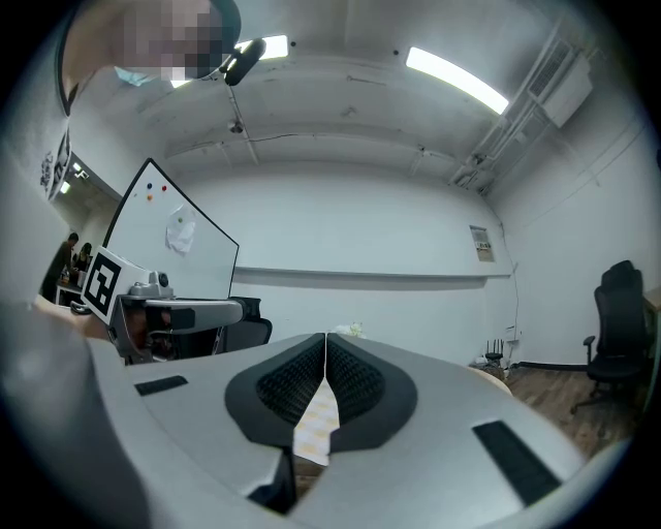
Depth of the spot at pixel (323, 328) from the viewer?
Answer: 150 cm
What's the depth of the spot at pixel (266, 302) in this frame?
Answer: 157 cm
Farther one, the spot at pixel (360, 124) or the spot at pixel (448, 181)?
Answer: The spot at pixel (448, 181)
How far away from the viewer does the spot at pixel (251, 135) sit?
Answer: 161 cm
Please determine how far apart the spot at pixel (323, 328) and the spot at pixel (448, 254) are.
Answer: 170 cm
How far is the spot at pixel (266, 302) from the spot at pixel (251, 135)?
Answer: 212 cm
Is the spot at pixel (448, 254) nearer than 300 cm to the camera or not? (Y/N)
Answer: Y
